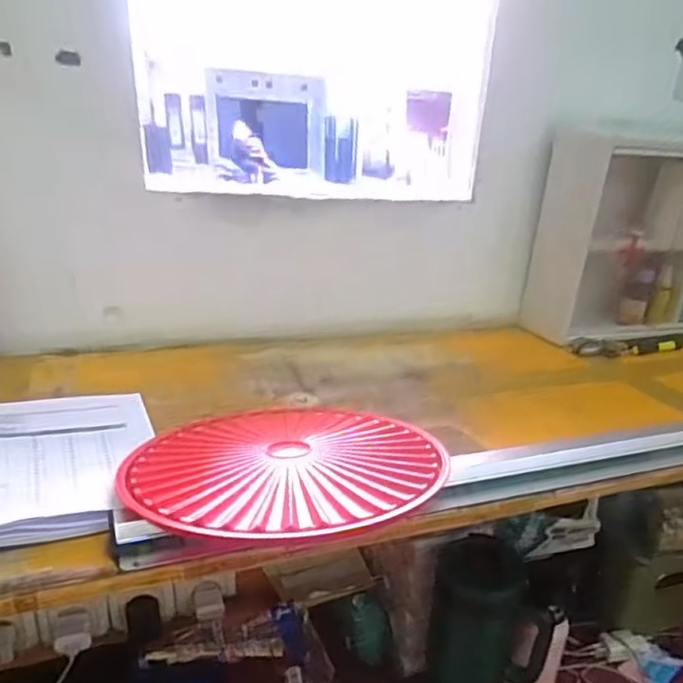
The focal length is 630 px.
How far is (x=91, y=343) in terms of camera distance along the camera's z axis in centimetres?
77.4

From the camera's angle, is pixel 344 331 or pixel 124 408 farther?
pixel 344 331

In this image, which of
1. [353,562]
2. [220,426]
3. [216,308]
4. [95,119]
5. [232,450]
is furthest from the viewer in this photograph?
[353,562]

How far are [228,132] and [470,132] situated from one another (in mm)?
309

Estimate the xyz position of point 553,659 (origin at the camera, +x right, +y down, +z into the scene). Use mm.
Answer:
(275, 413, 738)

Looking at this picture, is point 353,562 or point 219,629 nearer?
point 219,629

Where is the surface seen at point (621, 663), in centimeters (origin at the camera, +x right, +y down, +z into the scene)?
(41.2, 47.3, 82.7)

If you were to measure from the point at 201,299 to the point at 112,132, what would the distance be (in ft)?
0.64

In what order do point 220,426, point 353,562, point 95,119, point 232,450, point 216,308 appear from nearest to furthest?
point 232,450 < point 220,426 < point 95,119 < point 216,308 < point 353,562

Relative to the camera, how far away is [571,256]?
2.840 feet

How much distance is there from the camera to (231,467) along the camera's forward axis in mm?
480

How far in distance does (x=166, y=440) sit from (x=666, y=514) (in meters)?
0.71

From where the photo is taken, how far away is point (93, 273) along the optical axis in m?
0.76

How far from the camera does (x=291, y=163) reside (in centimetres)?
86.5

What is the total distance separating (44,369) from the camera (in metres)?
0.72

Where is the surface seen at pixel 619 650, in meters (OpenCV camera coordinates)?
(0.413, 0.457, 0.837)

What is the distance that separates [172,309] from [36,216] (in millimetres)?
165

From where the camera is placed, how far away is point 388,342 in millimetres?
851

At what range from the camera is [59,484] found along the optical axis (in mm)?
491

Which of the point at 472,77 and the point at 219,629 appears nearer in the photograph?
the point at 219,629

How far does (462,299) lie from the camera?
896 millimetres

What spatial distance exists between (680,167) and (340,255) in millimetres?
503

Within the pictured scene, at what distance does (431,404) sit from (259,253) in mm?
292
